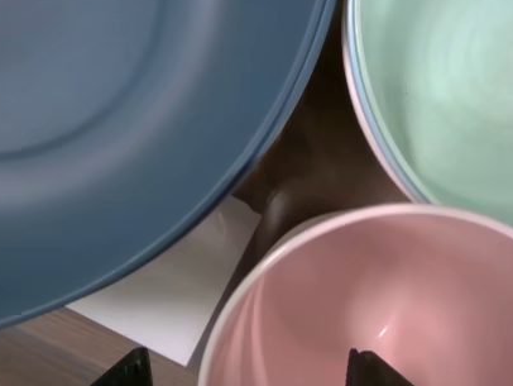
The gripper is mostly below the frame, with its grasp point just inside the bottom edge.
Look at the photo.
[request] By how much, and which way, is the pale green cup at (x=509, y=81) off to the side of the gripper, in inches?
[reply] right: 3.2
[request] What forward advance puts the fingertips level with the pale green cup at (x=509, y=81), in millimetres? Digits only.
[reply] 67
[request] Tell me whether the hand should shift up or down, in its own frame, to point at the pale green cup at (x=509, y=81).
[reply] up
